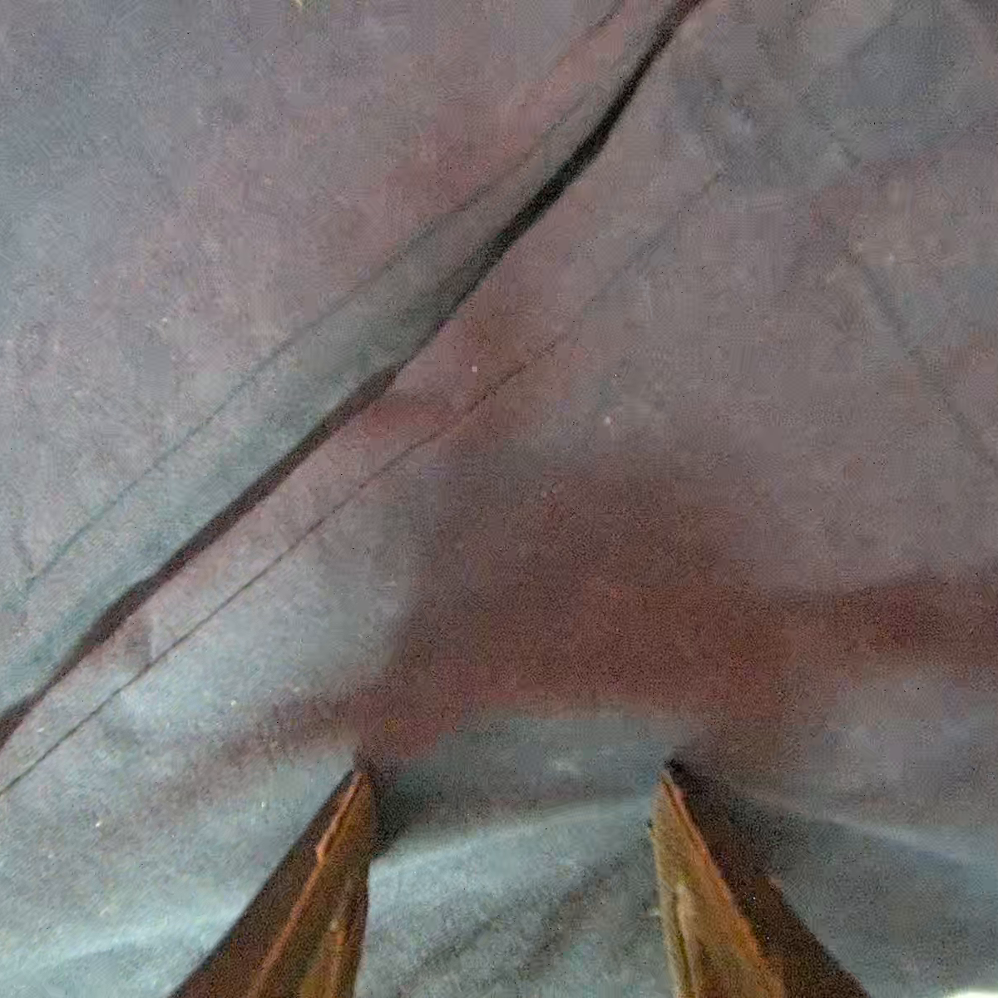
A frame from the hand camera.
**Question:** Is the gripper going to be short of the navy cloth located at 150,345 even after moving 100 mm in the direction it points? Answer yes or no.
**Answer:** No

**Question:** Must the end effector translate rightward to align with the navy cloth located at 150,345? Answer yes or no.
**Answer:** No

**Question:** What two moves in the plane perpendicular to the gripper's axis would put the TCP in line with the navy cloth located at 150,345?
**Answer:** 74 mm left / 62 mm up

